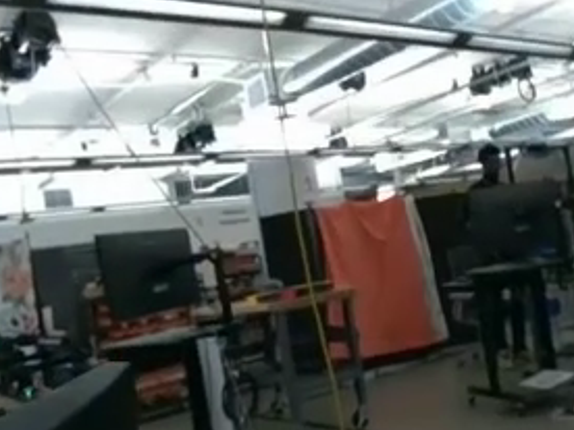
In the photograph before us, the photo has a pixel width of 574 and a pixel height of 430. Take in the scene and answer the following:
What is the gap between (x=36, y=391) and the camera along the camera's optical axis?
9.564 feet

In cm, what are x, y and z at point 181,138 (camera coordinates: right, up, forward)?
(-89.8, 65.0, 593.3)

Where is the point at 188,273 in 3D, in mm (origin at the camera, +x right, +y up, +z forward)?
(-530, -320, 3654)

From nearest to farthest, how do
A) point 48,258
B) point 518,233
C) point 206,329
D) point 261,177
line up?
1. point 206,329
2. point 518,233
3. point 48,258
4. point 261,177

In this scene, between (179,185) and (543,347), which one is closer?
(543,347)

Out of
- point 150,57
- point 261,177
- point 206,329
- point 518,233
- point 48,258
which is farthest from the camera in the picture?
point 261,177

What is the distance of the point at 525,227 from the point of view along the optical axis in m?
4.461

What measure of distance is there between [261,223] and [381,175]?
3.841 feet

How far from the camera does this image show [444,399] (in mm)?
4759

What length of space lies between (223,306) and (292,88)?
2859mm

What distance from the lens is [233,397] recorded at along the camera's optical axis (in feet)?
11.873

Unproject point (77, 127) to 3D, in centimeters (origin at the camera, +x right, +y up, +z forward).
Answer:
(-171.6, 70.8, 570.1)

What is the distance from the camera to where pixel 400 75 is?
5.874m

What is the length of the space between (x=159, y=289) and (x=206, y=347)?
0.467 metres

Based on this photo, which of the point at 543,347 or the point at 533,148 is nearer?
the point at 543,347

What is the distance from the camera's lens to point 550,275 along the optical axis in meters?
4.485

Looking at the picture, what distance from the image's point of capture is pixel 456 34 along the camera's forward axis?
4.865m

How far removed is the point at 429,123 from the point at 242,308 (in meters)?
2.630

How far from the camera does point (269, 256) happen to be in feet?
18.271

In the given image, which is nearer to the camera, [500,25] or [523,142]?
[500,25]

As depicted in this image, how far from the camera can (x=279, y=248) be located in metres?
5.559

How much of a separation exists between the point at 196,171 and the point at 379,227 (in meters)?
1.661

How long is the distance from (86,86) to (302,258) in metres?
2.114
